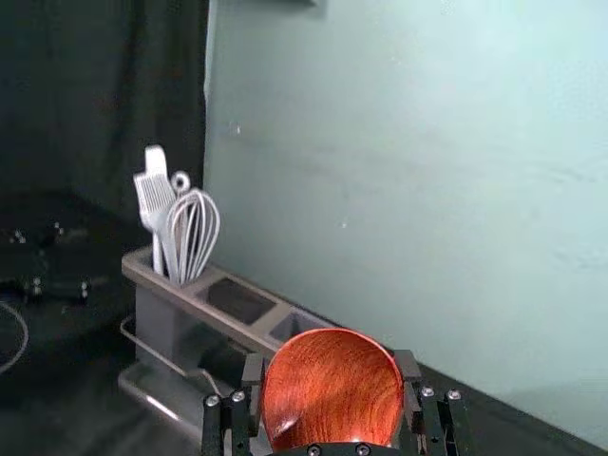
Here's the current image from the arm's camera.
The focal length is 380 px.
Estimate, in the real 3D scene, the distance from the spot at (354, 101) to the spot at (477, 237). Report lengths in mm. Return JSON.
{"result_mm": 371}
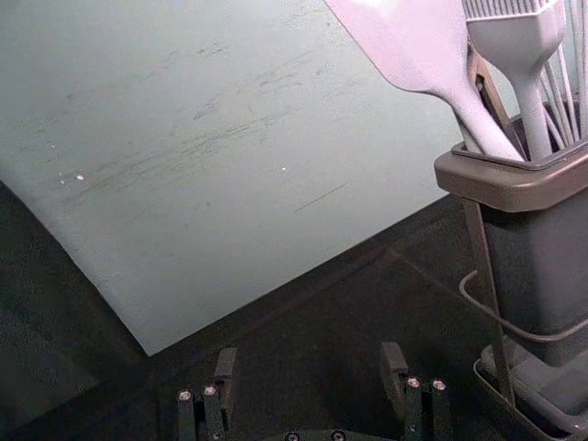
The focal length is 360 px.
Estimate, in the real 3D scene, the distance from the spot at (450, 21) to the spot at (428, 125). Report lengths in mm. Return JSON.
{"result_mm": 690}
